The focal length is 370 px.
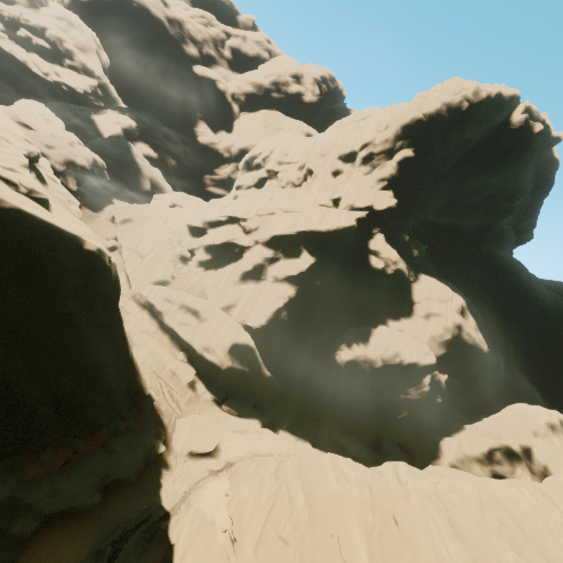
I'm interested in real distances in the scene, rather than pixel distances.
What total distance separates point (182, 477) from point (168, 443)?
239 cm

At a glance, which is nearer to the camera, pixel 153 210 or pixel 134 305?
pixel 134 305

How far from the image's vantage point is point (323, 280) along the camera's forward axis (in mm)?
34609

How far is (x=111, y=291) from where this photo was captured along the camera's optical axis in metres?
18.7

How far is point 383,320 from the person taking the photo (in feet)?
121

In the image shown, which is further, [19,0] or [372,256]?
[19,0]

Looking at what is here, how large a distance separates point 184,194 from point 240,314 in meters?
32.3

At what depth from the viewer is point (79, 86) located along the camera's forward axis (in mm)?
60807

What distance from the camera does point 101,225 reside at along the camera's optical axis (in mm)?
45794

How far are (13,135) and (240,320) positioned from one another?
2186 centimetres

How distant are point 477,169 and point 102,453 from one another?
4459 cm

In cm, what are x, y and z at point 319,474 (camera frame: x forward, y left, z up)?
(1913, -189, -961)

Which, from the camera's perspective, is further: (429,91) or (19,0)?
(19,0)

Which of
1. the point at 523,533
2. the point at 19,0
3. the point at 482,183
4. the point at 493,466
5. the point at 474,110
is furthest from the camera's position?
the point at 19,0

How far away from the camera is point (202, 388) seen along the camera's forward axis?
101 ft

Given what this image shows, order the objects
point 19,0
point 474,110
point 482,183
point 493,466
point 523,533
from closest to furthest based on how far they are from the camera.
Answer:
1. point 523,533
2. point 493,466
3. point 474,110
4. point 482,183
5. point 19,0

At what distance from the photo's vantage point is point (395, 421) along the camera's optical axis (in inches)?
1356

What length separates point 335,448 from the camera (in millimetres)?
33966

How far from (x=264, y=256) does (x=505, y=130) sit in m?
30.6

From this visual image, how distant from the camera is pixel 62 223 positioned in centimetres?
1581

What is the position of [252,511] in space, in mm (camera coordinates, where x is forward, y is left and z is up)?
(16752, 1250, -9961)

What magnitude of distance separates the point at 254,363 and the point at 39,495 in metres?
18.7

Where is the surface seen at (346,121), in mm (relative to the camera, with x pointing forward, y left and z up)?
(65228, -11973, 29513)
